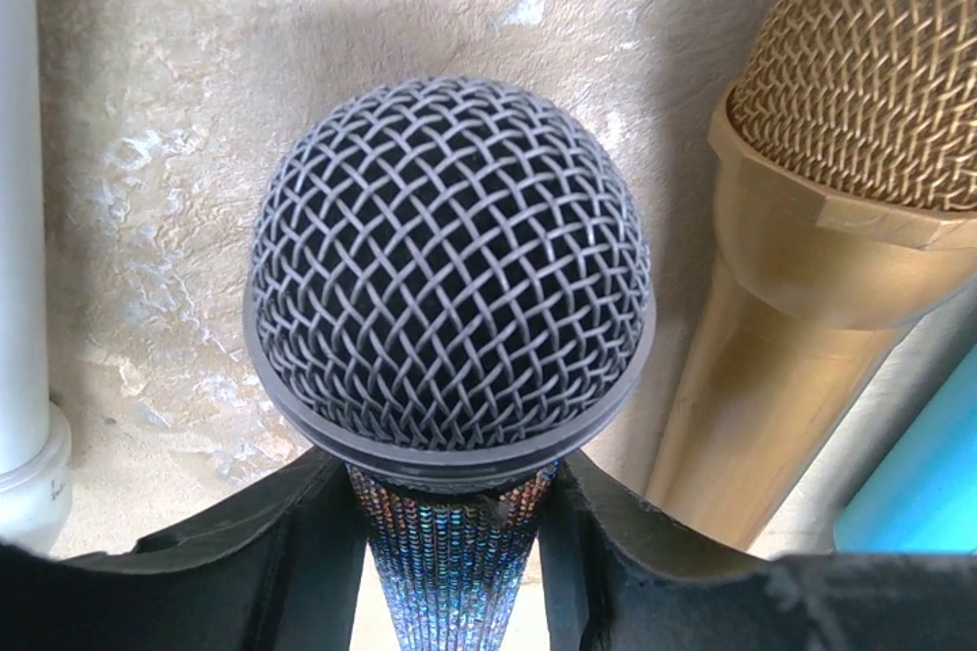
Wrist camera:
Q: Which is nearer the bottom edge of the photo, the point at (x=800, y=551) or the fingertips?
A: The point at (x=800, y=551) is closer to the bottom edge than the fingertips.
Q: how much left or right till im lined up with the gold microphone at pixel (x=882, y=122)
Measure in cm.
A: Around 5.6 centimetres right.
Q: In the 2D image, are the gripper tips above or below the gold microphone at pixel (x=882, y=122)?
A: In the 2D image, the gripper tips are below the gold microphone at pixel (x=882, y=122).
